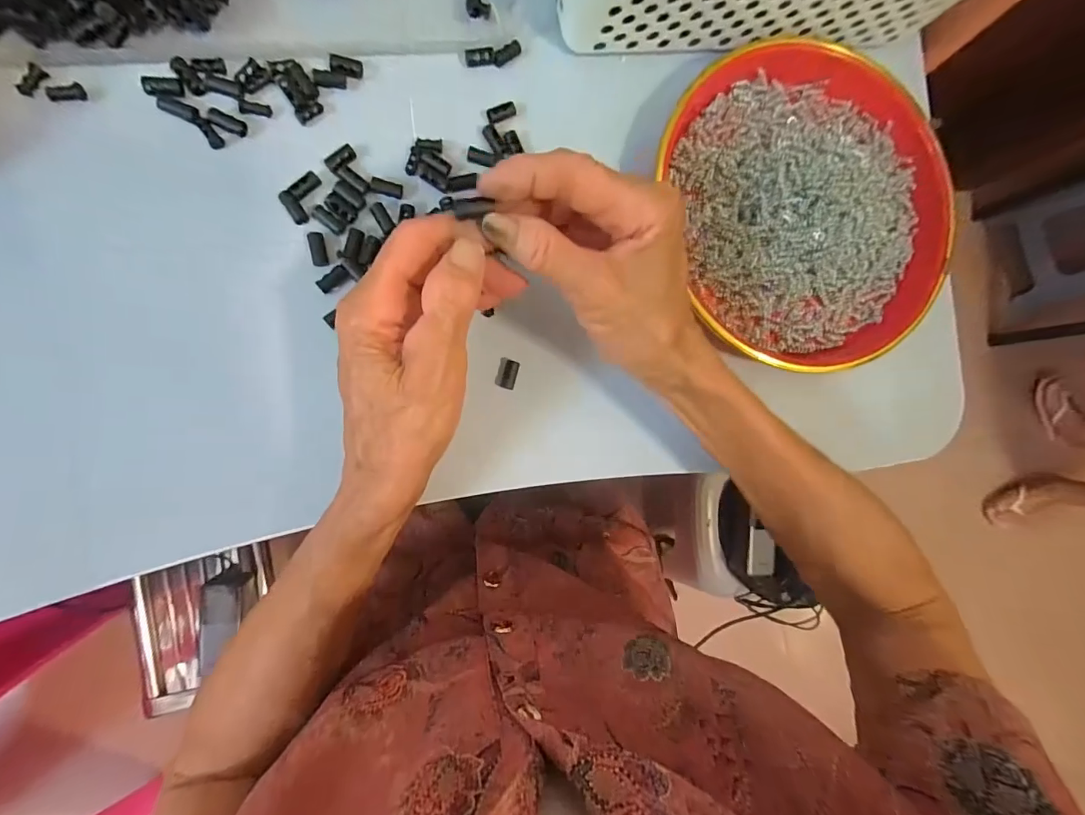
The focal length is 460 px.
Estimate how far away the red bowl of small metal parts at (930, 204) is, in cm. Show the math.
Endpoints: (804, 37), (804, 372)
Physical size ≈ 23.1 cm
Apparent size = 372 − 37 = 335 px
Depth = focal length × physical size ÷ apparent size = 460 × 23.1 ÷ 335 = 31.7 cm
